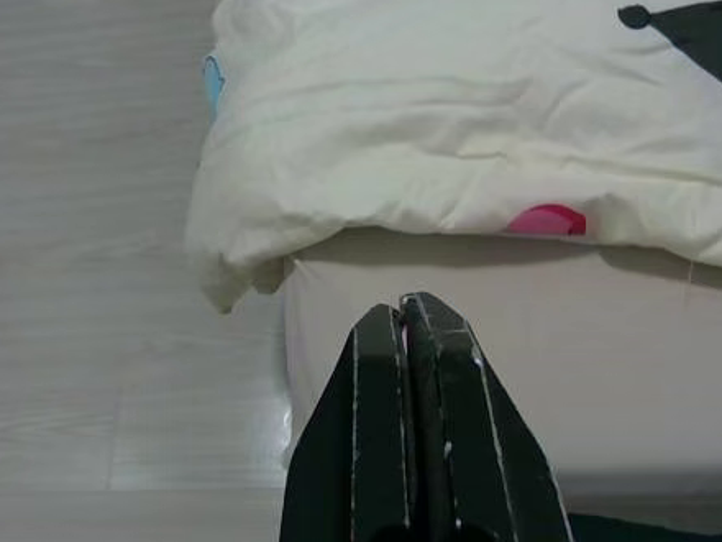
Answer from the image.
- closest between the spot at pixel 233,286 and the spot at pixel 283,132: spot at pixel 283,132
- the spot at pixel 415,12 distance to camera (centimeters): 40.4
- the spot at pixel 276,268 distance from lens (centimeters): 43.3
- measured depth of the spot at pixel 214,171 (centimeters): 45.5
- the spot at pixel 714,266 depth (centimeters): 37.8
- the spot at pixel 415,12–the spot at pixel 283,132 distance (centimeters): 11.0
